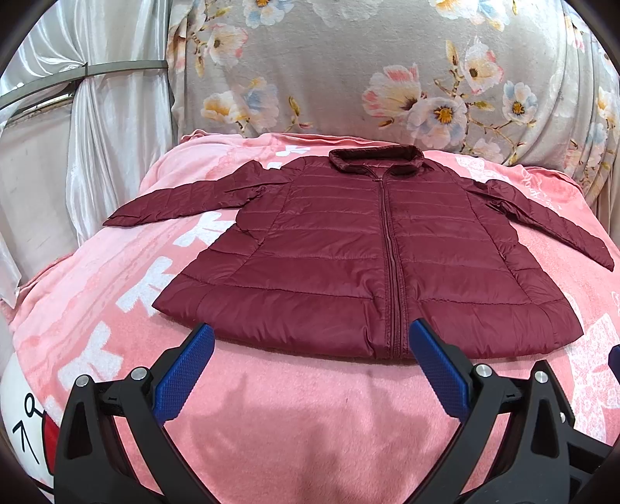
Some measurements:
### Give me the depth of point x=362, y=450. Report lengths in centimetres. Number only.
12.7

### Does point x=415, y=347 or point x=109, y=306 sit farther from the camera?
point x=109, y=306

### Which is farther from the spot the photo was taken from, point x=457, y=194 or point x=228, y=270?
point x=457, y=194

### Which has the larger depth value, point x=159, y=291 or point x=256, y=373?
point x=159, y=291

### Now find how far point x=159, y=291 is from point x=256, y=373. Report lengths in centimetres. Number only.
18.2

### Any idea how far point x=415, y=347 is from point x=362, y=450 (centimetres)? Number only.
10.3

